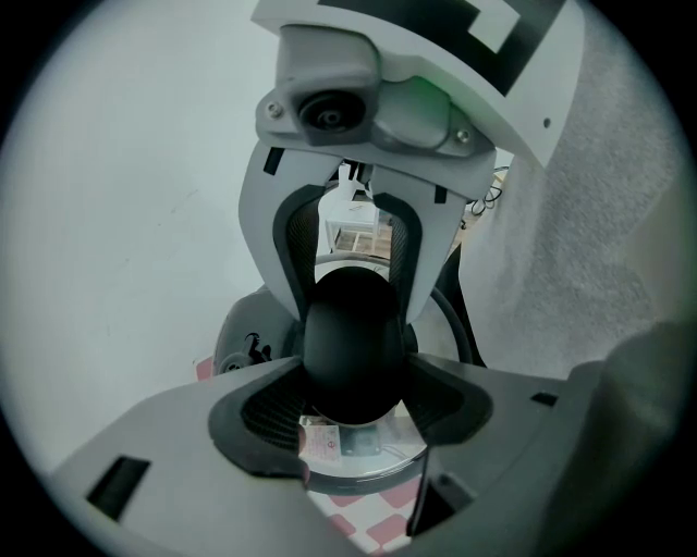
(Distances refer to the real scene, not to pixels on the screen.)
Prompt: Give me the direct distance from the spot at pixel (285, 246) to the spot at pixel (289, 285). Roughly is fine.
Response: 3 cm

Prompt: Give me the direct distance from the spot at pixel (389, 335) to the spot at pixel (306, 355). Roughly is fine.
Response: 5 cm

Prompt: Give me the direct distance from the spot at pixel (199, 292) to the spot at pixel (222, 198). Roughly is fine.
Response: 26 cm

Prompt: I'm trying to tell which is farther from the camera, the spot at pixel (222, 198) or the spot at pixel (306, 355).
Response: the spot at pixel (222, 198)

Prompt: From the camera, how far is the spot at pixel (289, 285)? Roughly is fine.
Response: 11 cm

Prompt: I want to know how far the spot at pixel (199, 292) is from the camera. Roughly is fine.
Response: 34 cm

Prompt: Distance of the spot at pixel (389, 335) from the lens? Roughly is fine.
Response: 9 cm

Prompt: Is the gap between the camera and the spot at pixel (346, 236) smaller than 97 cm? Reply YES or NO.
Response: NO

